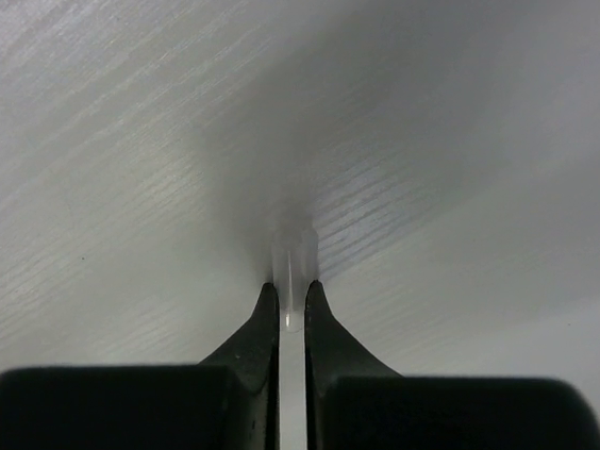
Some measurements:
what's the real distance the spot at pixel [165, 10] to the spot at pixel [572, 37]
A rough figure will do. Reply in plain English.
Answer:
Approximately 10 centimetres.
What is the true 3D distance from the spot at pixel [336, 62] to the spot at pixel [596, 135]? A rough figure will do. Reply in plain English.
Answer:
About 8 centimetres, straight-line.
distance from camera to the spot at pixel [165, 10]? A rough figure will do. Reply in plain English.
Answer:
About 9 centimetres.
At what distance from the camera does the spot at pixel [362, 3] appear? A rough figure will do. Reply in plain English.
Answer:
Somewhere near 10 centimetres.
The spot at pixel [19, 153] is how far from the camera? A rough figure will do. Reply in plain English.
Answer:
Estimated at 11 centimetres.
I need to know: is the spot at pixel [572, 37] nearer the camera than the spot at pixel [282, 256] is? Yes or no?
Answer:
yes
